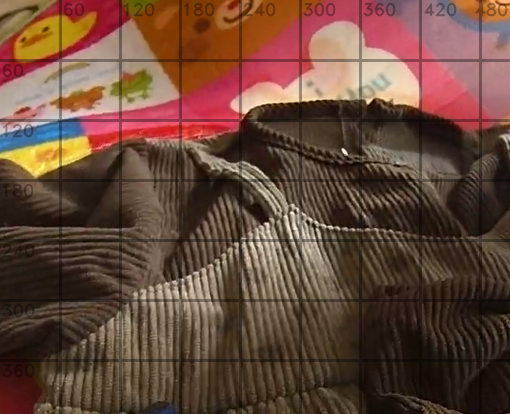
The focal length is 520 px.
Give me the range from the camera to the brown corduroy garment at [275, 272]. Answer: 7.6 in
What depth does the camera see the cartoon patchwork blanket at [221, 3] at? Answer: 19.9 in
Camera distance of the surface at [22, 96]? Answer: 20.5 in
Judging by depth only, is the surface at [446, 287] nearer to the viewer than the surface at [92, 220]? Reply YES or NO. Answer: YES
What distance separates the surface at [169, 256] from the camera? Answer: 8.0 in
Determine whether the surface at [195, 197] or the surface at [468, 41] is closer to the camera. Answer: the surface at [195, 197]
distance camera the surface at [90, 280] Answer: 6.5 in
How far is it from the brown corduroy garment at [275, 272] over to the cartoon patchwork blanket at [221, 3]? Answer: 15.5 in
